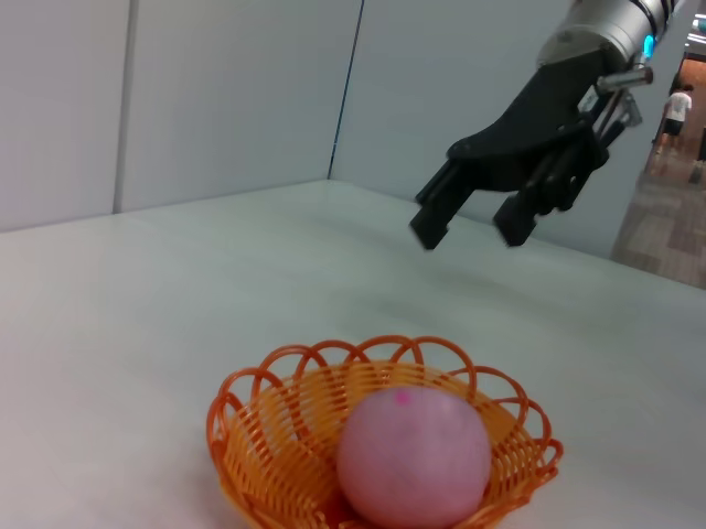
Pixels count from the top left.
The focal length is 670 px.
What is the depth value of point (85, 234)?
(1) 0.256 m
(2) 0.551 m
2
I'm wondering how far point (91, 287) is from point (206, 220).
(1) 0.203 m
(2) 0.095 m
1
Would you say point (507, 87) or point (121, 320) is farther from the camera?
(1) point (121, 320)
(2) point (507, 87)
2
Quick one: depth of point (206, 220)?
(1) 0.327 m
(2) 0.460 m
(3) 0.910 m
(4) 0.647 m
4
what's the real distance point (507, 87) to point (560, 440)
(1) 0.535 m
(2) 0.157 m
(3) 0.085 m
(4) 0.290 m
1
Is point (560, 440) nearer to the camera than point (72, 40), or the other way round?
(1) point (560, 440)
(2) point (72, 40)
1
